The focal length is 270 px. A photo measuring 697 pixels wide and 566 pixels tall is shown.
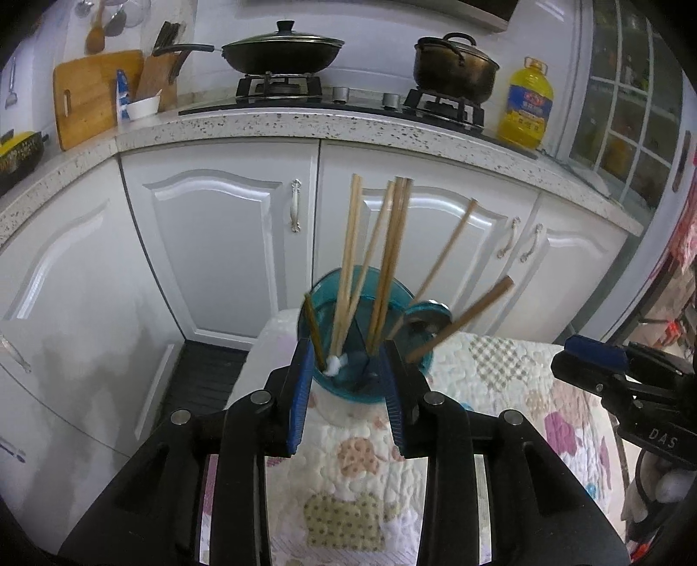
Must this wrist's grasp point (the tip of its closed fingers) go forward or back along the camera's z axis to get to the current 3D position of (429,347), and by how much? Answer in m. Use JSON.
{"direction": "forward", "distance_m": 0.085}

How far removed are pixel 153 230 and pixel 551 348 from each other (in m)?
0.879

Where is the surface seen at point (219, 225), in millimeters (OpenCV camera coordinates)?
(-260, -123, 505)

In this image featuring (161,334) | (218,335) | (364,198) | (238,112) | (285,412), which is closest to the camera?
(285,412)

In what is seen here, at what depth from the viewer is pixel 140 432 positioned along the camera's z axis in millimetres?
494

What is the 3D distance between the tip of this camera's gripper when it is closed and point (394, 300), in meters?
0.141

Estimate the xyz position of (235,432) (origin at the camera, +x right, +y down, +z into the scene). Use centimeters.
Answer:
(-3.0, 4.1, 6.2)

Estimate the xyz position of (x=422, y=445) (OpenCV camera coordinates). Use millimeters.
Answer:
(23, 47, 66)

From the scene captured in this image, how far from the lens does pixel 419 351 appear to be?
0.219m

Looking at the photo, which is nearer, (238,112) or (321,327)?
(321,327)

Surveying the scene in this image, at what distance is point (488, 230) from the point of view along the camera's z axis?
492 mm

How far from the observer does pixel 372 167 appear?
423 mm

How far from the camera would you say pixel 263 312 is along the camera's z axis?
685mm

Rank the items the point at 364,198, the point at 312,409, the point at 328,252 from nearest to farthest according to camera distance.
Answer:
the point at 312,409 < the point at 364,198 < the point at 328,252

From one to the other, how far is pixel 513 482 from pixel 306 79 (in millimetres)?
773

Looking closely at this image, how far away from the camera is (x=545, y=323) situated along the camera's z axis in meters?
0.702

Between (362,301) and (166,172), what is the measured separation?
467 mm

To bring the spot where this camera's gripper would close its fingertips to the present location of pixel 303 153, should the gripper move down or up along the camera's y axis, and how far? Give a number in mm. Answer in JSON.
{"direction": "up", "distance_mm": 252}

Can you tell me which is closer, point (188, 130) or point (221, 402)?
point (188, 130)

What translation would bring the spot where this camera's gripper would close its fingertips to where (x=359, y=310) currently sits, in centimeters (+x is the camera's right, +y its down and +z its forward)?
(1.5, -0.9, 13.8)

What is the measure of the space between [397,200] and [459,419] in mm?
199

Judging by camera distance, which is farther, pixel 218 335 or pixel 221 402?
pixel 218 335

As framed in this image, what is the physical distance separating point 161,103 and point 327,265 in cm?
73.8

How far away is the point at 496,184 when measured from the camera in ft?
1.380

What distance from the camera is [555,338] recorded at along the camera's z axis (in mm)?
773

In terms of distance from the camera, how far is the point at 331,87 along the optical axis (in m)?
0.749

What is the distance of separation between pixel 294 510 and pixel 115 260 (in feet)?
1.956
